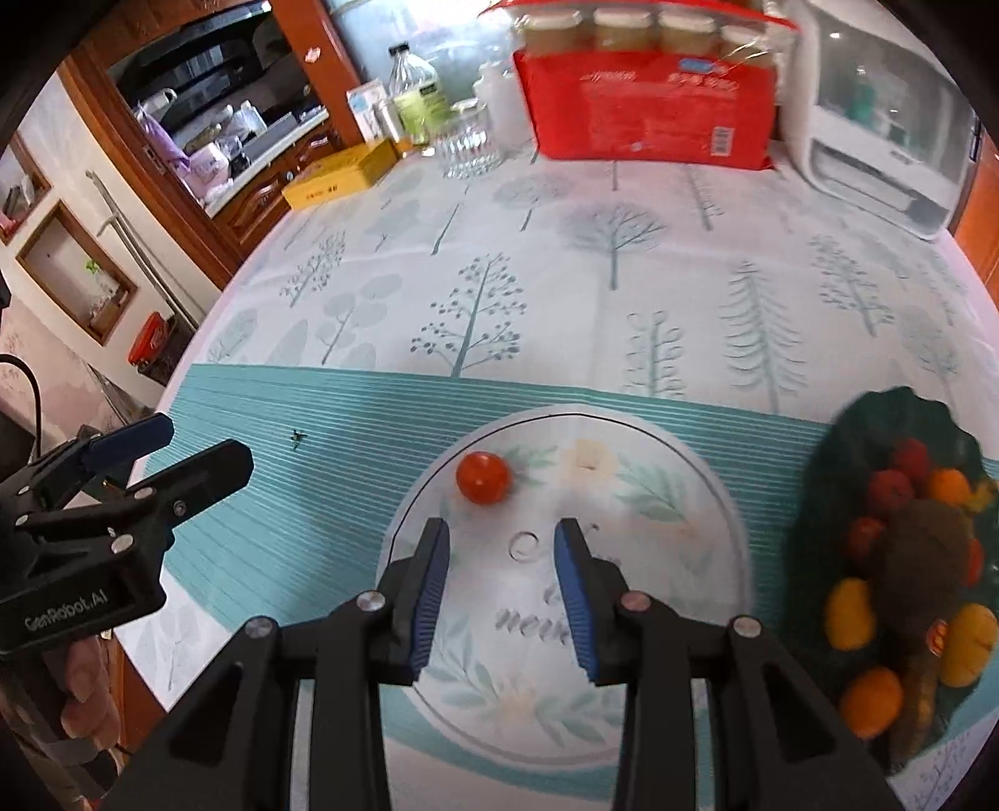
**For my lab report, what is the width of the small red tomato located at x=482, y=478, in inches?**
Best guess: 1.2in.

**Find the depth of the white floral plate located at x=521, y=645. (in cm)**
16.9cm, roughly.

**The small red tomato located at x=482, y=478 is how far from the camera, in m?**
That's 0.191m.

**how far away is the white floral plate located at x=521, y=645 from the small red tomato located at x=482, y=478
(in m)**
I get 0.088m.

